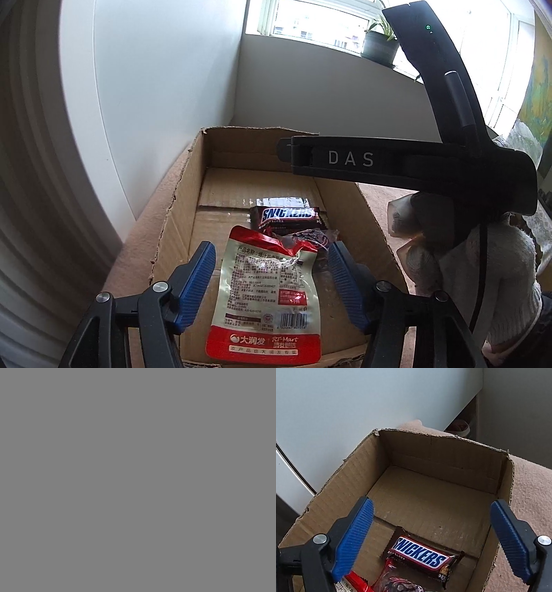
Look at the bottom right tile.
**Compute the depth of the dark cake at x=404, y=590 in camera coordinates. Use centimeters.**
Looks like 13.8 cm.

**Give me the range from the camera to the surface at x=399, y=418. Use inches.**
I'd estimate 13.7 in.

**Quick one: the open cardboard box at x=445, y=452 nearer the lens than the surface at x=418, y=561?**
No.

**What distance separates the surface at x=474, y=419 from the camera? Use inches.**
Estimated at 28.5 in.

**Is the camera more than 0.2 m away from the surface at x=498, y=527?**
No.

